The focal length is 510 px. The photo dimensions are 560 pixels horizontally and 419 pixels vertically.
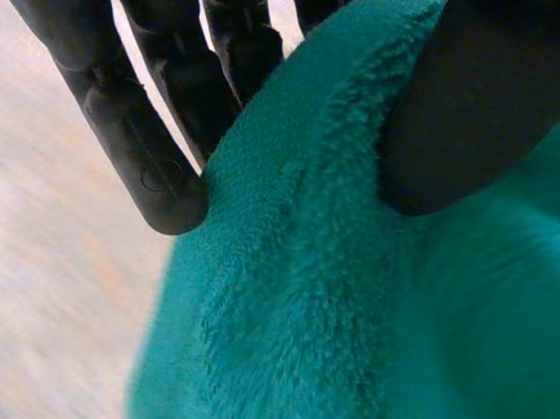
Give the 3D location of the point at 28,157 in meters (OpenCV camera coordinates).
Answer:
(-0.330, -0.068, 0.684)

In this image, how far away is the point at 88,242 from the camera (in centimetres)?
63.8

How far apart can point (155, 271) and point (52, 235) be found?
145 mm

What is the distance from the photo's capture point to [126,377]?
22.87 inches

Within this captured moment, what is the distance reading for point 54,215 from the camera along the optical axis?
2.149 ft

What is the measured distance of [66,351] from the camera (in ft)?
1.970

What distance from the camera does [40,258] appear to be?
640 mm

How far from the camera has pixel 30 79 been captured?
719mm

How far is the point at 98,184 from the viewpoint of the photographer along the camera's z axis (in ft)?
2.168

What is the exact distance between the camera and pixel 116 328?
600 millimetres

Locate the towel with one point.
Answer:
(474, 363)

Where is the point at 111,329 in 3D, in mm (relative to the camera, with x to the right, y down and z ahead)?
(-198, 142, 601)
